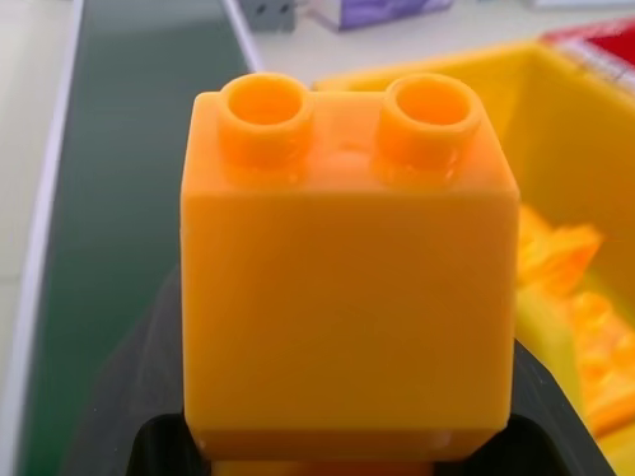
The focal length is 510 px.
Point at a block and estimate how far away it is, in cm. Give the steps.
Pixel: (349, 218)
Edges: (182, 267), (516, 267)
Span in pixels = 516 - 182 = 334 px
Physical span ≈ 3.7 cm
Depth = focal length * physical span / span in pixels = 510 * 3.7 / 334 = 5.6 cm
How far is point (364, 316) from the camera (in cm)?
5.5
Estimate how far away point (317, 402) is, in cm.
5.6
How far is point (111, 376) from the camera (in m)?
0.064
